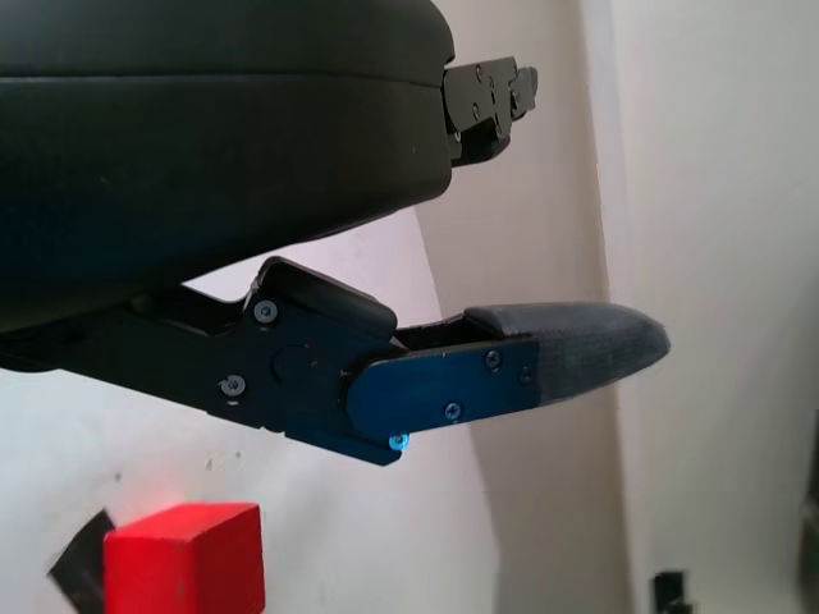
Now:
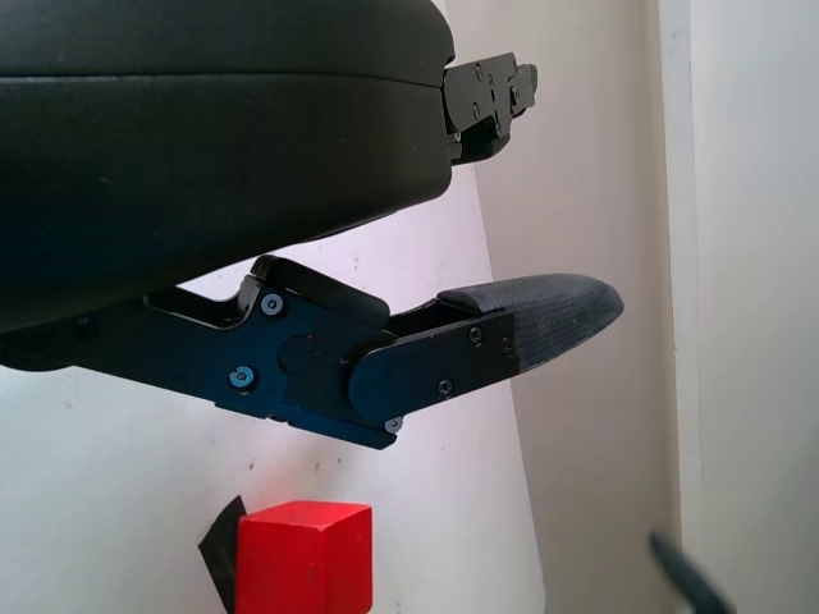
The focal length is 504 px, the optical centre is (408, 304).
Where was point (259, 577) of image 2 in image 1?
[136, 603]
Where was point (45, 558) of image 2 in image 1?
out of view
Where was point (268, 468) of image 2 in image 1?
[141, 478]
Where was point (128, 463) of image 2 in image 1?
out of view
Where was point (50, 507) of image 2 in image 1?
out of view
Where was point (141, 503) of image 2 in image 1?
out of view
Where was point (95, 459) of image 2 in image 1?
out of view
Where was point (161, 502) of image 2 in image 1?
out of view
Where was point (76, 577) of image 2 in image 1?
out of view
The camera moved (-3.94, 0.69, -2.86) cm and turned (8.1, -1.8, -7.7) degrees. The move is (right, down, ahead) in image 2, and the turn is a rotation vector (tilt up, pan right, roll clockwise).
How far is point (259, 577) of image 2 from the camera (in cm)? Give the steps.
Same point in image 1: (136, 603)
Lens distortion: small
With the camera's turn undone = (136, 603) rotated by (-8.1, 1.8, 7.7) degrees = (86, 658)
Parallax in x = 86 - 259 = -173 px
Pixels from centre = 86 - 408 = -322 px
Depth = (focal length · move right - pixels from centre · move ahead) / parallax = (504 · (-3.94) - (-322) · (-2.86)) / (-173) = (-1985.76 - 920.92) / (-173) = -2906.68 / (-173) = 16.8 cm
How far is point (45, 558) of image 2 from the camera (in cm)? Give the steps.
Same point in image 1: out of view, so can't triangulate
Depth ≈ 12.3 cm
